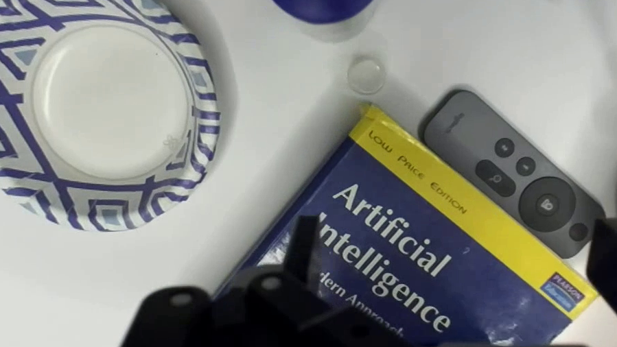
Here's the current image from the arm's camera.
How far is the spot at x=134, y=92 from me, looking through this camera?
A. 490 millimeters
B. 713 millimeters
C. 337 millimeters

C

distance from camera to the remote at x=513, y=170?
A. 322 millimeters
B. 620 millimeters

A

i need the depth for the patterned plate at x=88, y=193
A. 552 millimeters
B. 335 millimeters
C. 204 millimeters

B

How far from the camera would you say the spot at x=259, y=120 is?
A. 204 millimeters
B. 555 millimeters
C. 336 millimeters

C

Guess how far the spot at x=401, y=219 is from the lens.
A. 296 millimeters
B. 465 millimeters

A

Range to the spot at x=38, y=185?
A. 217 millimeters
B. 746 millimeters
C. 494 millimeters
D. 327 millimeters

D

Depth of the spot at x=541, y=225 from the viewer?
A. 178 millimeters
B. 326 millimeters

B

How far away from the viewer does the spot at x=524, y=77 sit?
A. 316 millimeters
B. 522 millimeters

A

